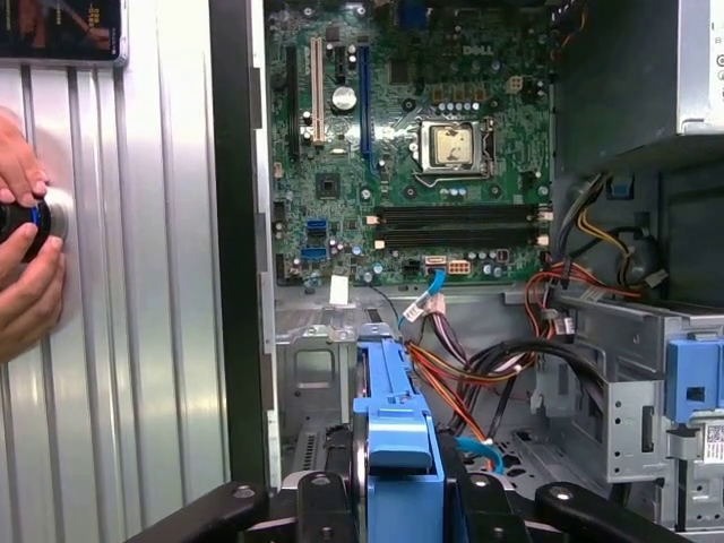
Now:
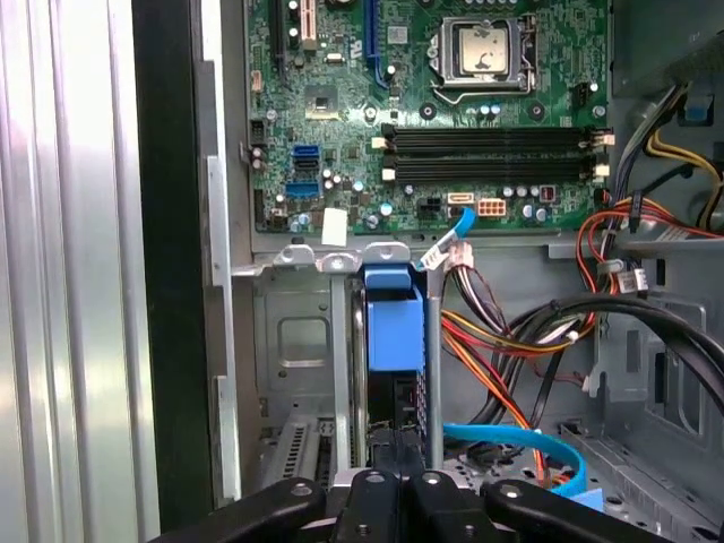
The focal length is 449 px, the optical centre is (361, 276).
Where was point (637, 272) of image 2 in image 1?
[566, 320]
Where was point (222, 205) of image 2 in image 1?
[270, 302]
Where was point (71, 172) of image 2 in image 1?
[131, 236]
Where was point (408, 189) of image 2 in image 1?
[395, 253]
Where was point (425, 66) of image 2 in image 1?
[409, 157]
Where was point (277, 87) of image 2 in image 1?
[294, 174]
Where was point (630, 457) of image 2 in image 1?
[564, 458]
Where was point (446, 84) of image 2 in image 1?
[424, 171]
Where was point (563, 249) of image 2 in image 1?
[516, 296]
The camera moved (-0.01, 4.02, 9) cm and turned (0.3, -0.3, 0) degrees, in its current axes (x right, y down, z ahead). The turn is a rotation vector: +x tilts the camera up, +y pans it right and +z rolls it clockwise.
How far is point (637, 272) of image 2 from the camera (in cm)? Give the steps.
In image 1: (566, 320)
Lens distortion: small
Without the rotation = (566, 320) rotated by (-0.3, 0.3, 0) degrees = (569, 322)
Parallax in x = 569 - 637 = -68 px
Pixels from centre = 569 - 361 = 208 px
Depth = (focal length * move right - pixels from centre * move ahead) / parallax = (449 * (-0.01) - 208 * 9) / (-68) = (-4.49 - 1872) / (-68) = -1876.49 / (-68) = 27.6 cm
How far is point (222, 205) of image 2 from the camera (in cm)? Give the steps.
In image 1: (270, 302)
Lens distortion: small
Without the rotation = (270, 302) rotated by (-0.3, 0.3, 0) degrees = (272, 304)
Parallax in y = 304 - 205 = 99 px
Pixels from centre = 304 - 276 = 28 px
Depth = (focal length * move down - pixels from centre * move ahead) / parallax = (449 * 4.02 - 28 * 9) / 99 = (1804.98 - 252) / 99 = 1552.98 / 99 = 15.7 cm
